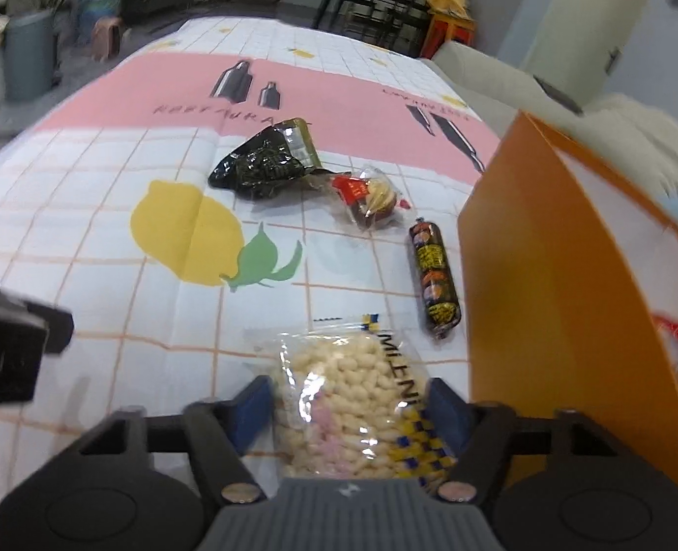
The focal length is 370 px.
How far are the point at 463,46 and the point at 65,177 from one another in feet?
3.692

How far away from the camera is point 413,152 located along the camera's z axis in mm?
376

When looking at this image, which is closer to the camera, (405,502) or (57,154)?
(405,502)

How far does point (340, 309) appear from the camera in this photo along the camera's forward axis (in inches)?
7.89

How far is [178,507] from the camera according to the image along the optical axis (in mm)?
47

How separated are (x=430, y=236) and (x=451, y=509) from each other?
204 mm

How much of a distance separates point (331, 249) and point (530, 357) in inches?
5.31

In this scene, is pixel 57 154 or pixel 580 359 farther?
pixel 57 154

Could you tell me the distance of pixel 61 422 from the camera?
114 millimetres

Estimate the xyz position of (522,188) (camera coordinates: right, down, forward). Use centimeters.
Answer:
(11.1, -5.5, 20.1)

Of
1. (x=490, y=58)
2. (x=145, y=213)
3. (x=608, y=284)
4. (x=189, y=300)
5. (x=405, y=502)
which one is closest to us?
(x=405, y=502)

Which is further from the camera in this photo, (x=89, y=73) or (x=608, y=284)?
(x=89, y=73)

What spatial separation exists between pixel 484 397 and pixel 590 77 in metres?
3.004

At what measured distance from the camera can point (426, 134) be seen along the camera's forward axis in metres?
0.429

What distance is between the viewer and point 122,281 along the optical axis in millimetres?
170

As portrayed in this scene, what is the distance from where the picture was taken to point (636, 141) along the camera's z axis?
660 millimetres

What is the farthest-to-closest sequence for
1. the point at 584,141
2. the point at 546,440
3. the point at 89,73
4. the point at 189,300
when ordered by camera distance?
the point at 89,73, the point at 584,141, the point at 189,300, the point at 546,440

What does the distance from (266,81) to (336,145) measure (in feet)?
0.584

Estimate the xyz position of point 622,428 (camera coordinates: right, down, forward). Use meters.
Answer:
(0.088, 0.046, 0.082)

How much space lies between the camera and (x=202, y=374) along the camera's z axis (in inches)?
5.98

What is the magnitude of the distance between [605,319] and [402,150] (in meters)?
0.304

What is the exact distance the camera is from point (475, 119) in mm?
579

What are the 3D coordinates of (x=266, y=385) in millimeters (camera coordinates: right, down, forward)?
(-26, 38, 123)
